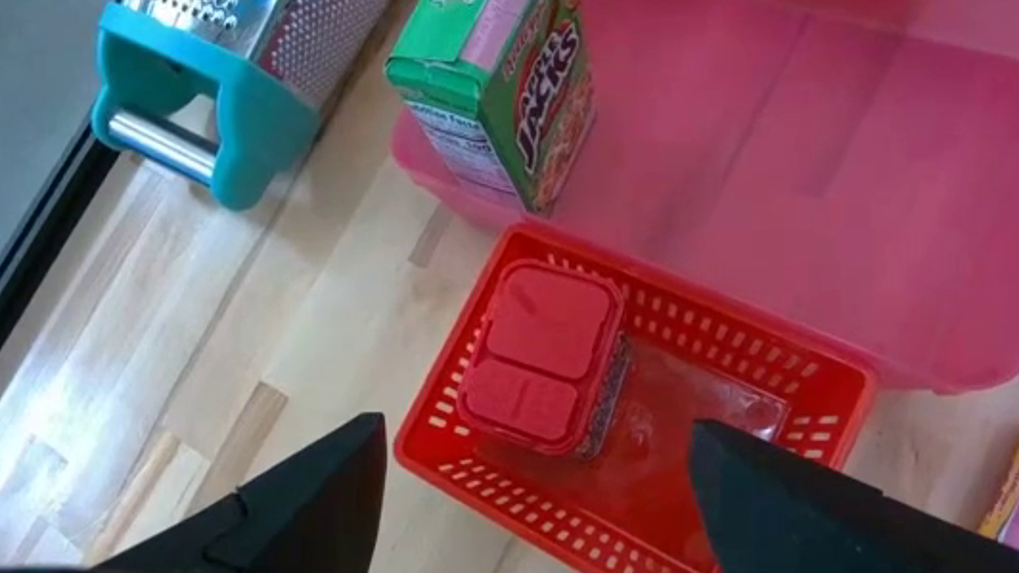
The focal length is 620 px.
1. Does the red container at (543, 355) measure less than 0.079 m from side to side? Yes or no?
Yes.
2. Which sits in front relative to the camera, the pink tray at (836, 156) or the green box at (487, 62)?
The green box.
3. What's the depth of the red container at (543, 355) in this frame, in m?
About 0.219 m.
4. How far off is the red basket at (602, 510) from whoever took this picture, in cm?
About 28.2 cm.
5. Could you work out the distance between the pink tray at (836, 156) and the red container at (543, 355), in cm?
About 18.8 cm.
